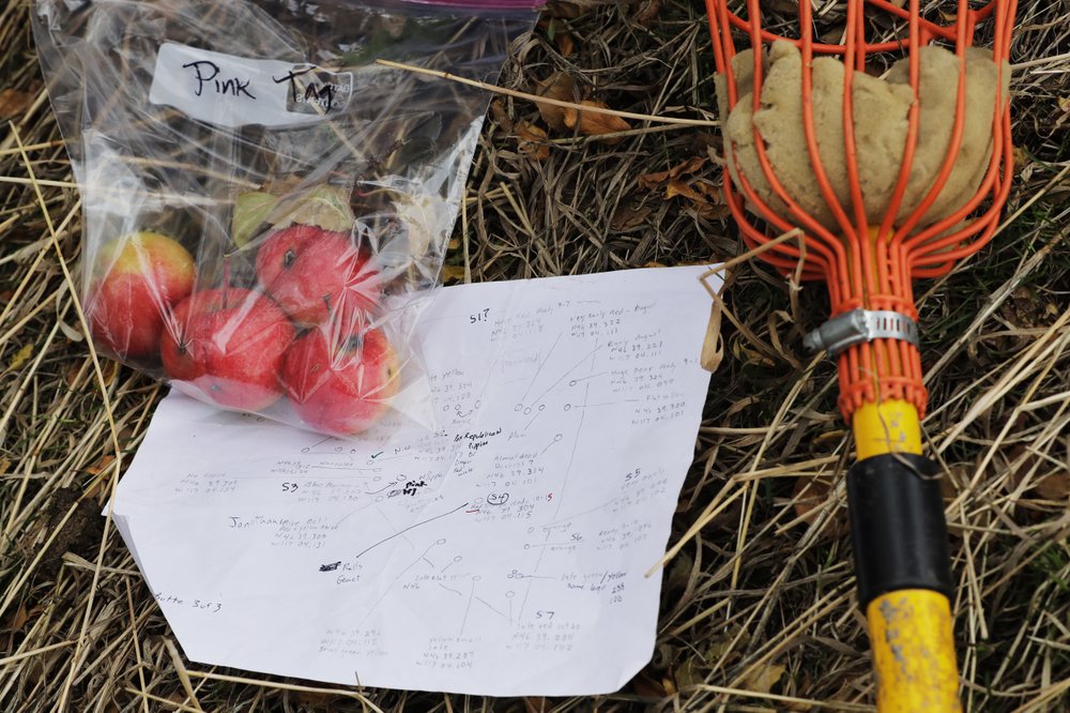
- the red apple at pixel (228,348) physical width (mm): 59
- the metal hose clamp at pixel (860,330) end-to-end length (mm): 46
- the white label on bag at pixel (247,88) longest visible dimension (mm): 105
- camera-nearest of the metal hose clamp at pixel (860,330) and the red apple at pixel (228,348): metal hose clamp
